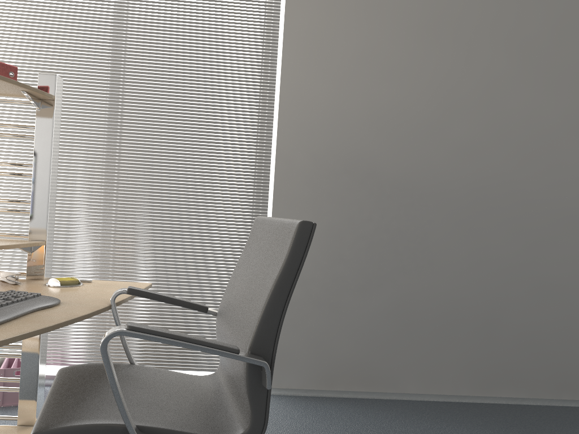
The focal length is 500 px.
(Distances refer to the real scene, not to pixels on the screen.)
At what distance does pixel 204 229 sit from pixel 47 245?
3.50 ft

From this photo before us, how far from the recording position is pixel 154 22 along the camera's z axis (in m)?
2.96

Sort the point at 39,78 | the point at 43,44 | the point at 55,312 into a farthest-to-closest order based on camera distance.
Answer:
1. the point at 43,44
2. the point at 39,78
3. the point at 55,312

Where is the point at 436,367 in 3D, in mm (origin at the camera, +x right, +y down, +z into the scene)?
(884, 904, 3021)

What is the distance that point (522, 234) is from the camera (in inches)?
120

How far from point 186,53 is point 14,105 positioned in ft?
3.41

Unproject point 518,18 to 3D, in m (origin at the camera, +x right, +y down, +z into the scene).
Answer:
(1.38, -1.20, 3.04)

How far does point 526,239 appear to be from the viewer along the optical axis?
3052 millimetres

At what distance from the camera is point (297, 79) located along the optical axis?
2.95 m

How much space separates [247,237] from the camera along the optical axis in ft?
9.87

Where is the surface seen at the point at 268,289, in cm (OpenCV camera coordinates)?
(-5, 19, 129)

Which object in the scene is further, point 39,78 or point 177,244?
point 177,244

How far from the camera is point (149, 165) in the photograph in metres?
2.96

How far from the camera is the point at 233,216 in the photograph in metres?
3.00

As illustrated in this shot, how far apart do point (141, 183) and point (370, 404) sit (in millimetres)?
1853

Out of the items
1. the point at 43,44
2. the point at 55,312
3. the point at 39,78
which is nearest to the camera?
the point at 55,312

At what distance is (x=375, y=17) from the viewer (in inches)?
117

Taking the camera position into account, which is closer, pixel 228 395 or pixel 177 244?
pixel 228 395

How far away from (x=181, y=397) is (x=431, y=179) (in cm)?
209

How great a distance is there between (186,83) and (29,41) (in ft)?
3.06

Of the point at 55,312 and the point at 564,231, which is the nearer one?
the point at 55,312

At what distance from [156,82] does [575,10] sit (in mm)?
2574

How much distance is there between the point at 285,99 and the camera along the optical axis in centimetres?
294
